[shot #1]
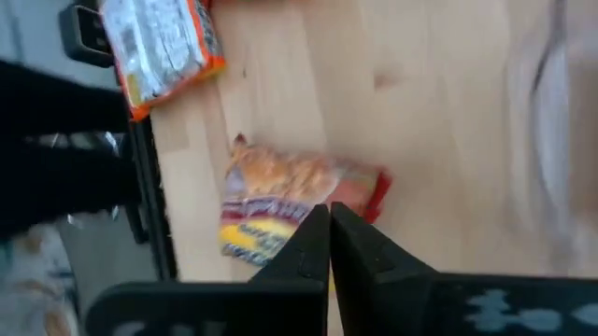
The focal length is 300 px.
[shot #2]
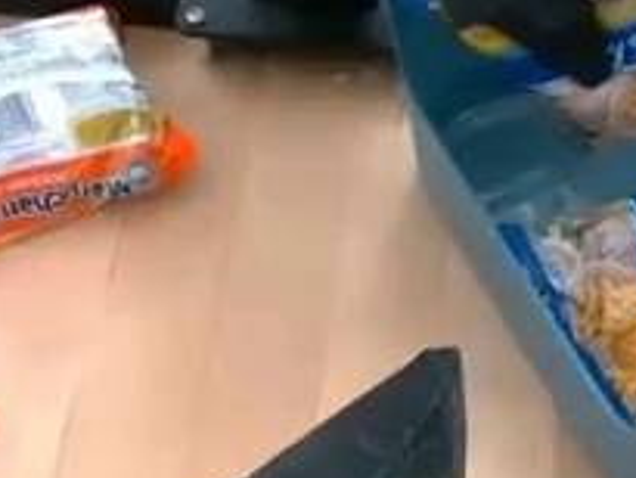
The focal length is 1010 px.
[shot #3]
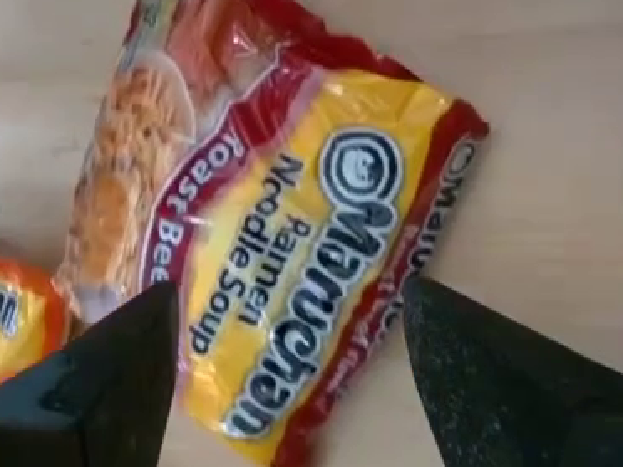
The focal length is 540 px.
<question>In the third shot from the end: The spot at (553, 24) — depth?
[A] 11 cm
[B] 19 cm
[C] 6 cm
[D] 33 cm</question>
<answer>[B] 19 cm</answer>
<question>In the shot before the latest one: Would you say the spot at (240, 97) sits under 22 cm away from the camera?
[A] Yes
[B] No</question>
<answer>[B] No</answer>
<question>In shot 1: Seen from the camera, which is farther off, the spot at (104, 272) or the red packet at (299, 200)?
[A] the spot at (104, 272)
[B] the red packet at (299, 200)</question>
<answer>[A] the spot at (104, 272)</answer>
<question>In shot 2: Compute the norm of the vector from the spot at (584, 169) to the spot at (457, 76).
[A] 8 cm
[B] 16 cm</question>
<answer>[A] 8 cm</answer>
